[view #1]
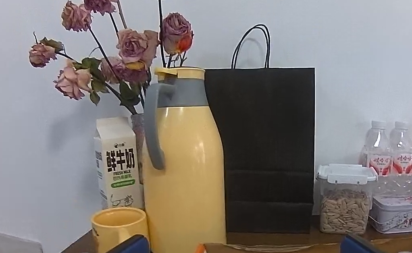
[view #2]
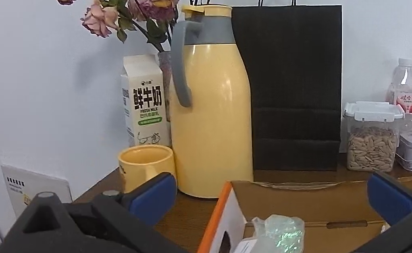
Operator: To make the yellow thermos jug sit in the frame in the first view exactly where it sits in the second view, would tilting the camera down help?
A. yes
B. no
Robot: A.
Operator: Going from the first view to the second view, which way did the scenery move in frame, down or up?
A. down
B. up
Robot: B.
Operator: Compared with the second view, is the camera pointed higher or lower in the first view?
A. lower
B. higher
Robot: B.
